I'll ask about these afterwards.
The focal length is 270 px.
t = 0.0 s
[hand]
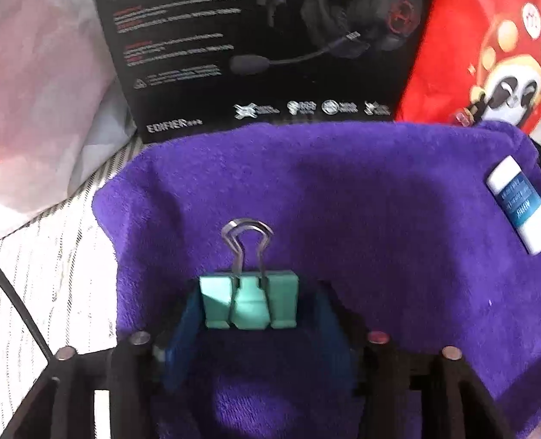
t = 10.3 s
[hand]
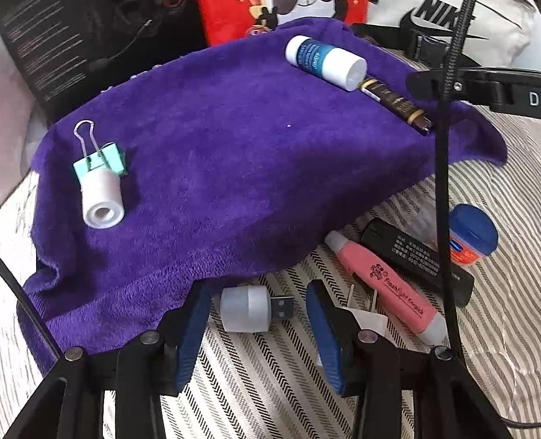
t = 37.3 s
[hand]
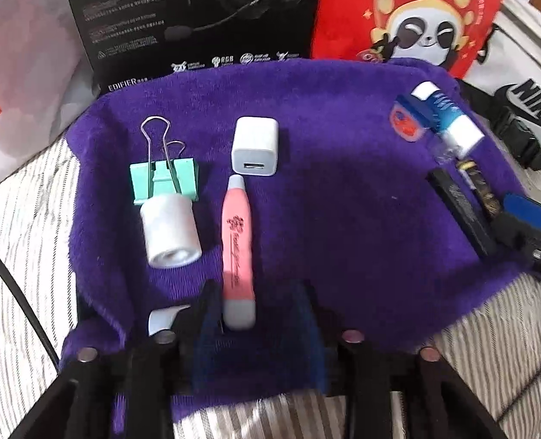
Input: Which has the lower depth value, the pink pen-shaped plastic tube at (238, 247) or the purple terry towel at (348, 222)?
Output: The pink pen-shaped plastic tube
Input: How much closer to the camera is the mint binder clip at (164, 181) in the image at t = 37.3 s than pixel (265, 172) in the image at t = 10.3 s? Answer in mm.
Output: 25 mm
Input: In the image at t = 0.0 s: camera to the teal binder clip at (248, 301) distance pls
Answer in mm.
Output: 108 mm
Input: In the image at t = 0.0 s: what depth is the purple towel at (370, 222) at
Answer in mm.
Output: 146 mm
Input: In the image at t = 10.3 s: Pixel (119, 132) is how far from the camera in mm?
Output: 207 mm
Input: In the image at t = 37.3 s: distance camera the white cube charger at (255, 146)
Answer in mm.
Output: 147 mm
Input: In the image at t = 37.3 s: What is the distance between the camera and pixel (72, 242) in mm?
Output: 105 mm
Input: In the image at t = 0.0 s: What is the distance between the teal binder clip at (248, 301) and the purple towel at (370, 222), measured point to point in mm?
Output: 84 mm
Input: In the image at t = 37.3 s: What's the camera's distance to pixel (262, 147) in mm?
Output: 147 mm
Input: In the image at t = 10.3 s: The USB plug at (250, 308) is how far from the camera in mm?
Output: 115 mm
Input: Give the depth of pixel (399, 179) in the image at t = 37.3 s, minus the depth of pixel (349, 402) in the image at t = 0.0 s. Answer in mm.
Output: 78 mm
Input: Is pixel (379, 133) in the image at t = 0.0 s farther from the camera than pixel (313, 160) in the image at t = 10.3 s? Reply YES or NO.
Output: NO
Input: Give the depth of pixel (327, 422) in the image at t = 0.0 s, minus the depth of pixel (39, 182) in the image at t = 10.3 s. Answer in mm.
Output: -54 mm
